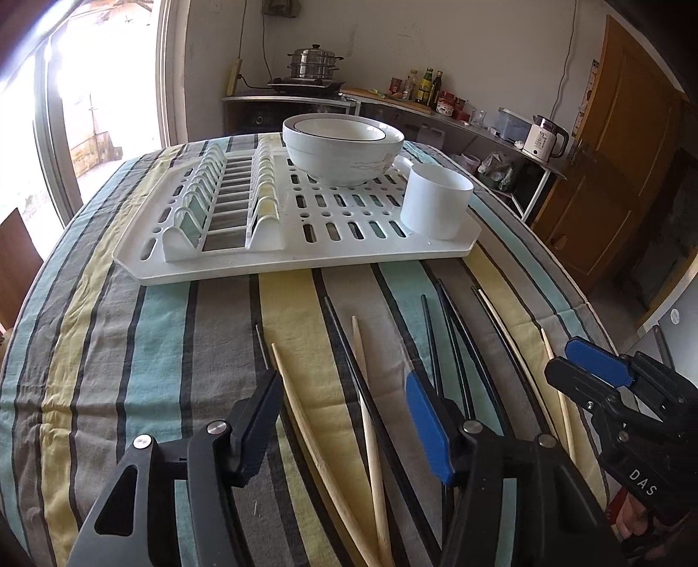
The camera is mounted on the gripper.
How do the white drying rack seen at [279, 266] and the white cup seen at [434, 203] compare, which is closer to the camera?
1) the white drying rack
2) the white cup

1) the white drying rack

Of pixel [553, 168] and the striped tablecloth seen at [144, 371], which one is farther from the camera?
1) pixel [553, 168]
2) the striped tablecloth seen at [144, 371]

1) pixel [553, 168]

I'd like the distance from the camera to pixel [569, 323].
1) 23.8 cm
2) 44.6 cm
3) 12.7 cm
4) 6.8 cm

1) 23.8 cm

